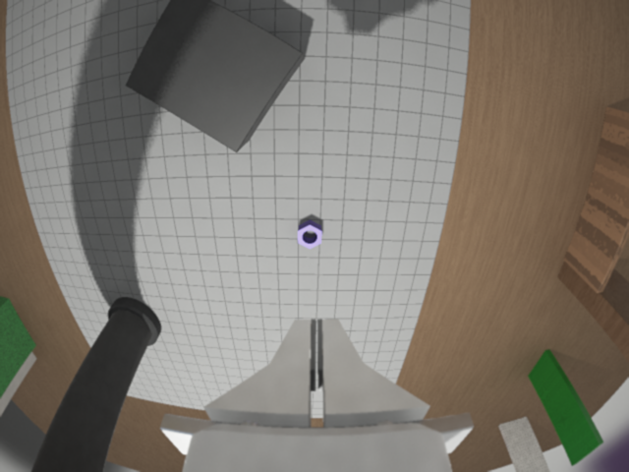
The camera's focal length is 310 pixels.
Tell me: the nut seen at (313, 240) or pixel (20, 324), which is nearer the camera?
Answer: the nut seen at (313, 240)
Tell me: the box seen at (213, 69) or pixel (529, 379), which is nearer the camera?
Answer: the box seen at (213, 69)
Tell me: pixel (144, 388) or pixel (476, 32), which is nearer the camera?
Answer: pixel (144, 388)
Tell me: pixel (278, 330) or pixel (552, 29), which is nearer the camera?
Answer: pixel (278, 330)
the depth at pixel (583, 94)?
Answer: around 92.6 cm
Estimate the distance that separates pixel (552, 29) and the nut seen at (313, 240).
Answer: around 140.3 cm
In the actual world, the box seen at (213, 69) is how far from pixel (278, 330)?
Answer: around 34.1 cm
